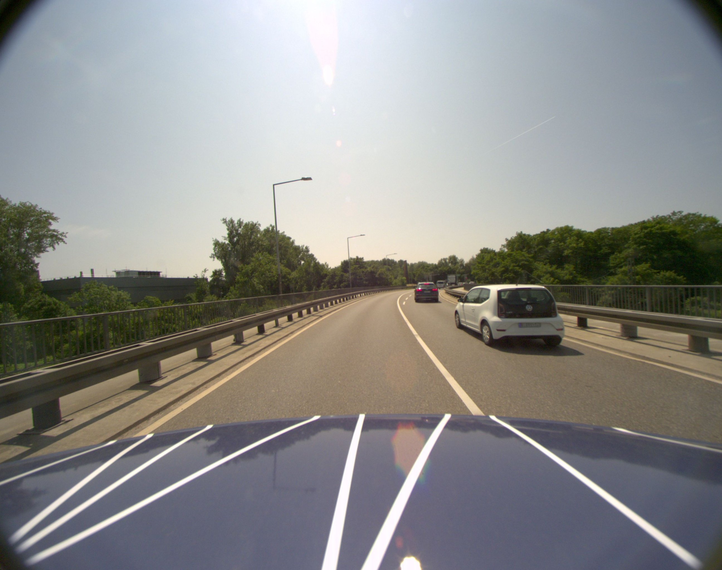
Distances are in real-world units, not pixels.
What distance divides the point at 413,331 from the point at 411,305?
34.7 feet

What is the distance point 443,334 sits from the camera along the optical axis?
325 inches

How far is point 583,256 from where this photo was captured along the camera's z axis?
72668 millimetres

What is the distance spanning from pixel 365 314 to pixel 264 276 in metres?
49.2

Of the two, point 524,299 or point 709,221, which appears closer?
point 524,299

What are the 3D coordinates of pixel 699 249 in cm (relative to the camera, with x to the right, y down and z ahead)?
(8950, -1013, 6733)

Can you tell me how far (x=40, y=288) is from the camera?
67580 millimetres

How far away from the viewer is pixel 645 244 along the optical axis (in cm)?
6244

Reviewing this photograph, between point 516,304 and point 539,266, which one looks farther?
point 539,266

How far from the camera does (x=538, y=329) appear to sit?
4515 mm

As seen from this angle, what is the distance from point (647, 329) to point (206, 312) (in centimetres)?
1254

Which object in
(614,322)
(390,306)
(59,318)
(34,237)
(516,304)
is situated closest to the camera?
(516,304)

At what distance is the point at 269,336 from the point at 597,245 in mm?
98214

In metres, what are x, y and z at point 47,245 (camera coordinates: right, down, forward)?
(-82.92, -11.27, 66.67)

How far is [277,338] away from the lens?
26.0 feet

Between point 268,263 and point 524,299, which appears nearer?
point 524,299

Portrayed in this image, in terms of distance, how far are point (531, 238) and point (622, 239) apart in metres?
24.3

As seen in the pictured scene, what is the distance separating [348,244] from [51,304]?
195ft

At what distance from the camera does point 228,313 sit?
10820 millimetres

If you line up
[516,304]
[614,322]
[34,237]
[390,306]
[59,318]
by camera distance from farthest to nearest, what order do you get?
1. [34,237]
2. [59,318]
3. [390,306]
4. [614,322]
5. [516,304]

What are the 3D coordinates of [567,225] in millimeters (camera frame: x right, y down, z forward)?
(60280, -18338, 74431)

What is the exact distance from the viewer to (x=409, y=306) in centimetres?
1862

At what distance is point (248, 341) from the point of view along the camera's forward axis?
7.58 metres
